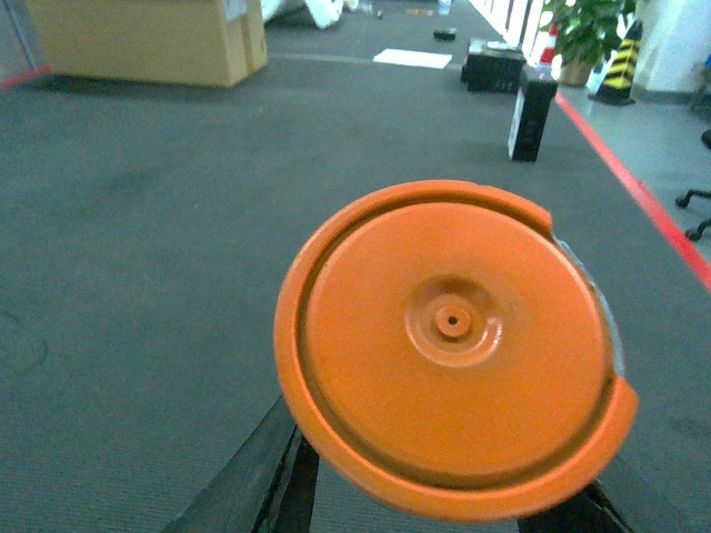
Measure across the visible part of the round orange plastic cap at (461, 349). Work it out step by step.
Actual size ≈ 4.8 cm
Endpoints: (302, 429), (591, 285)
Size in the image = √((591 - 302)² + (429 - 285)²) = 323 px
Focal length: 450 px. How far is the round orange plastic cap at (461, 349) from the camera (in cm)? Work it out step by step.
Distance from the camera = focal length · actual size / size in the image = 450 · 4.8 / 323 = 6.7 cm
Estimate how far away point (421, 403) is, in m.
0.064
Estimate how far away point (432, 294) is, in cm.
6.6
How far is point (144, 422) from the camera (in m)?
0.335
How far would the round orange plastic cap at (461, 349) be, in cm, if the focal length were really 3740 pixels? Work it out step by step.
Distance from the camera = focal length · actual size / size in the image = 3740 · 4.8 / 323 = 55.6 cm
